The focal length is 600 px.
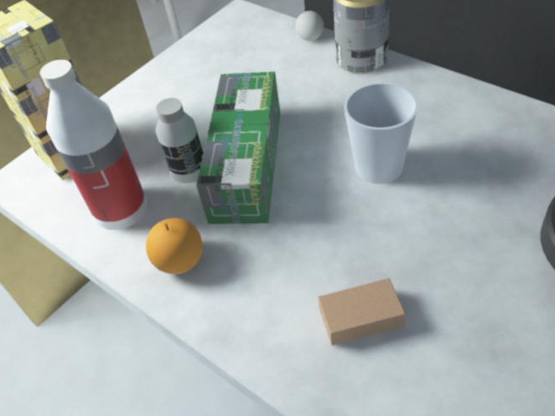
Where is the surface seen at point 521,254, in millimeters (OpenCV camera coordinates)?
(255, 49, 631)

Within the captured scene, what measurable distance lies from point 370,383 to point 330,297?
9.1 cm

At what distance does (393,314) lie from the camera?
574mm

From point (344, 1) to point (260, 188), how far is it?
11.78 inches

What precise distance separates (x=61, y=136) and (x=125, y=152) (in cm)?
7.8

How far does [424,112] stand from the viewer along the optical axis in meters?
0.794

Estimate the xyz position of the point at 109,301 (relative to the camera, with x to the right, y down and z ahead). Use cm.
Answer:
(-40.7, 22.6, 145.4)

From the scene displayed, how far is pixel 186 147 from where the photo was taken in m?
0.714

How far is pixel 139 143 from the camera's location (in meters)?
0.815

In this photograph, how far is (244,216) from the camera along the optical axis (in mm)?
690

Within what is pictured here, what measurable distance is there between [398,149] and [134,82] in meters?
0.437

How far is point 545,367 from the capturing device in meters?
0.548

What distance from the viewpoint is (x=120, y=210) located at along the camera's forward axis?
69.4 centimetres

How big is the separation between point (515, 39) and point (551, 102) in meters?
0.123

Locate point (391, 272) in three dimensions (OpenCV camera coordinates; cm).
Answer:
(12.0, 6.8, 63.4)

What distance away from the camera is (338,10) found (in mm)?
802

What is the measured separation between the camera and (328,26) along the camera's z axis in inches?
47.71

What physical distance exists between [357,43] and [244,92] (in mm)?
181
